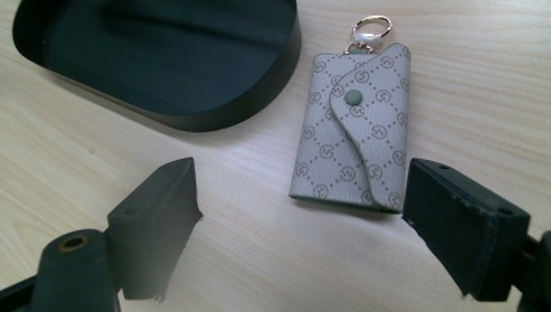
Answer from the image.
Measured across, the pouch near (356, 130) comes to 61mm.
From the lens, the pouch near (356, 130) is about 161mm away.
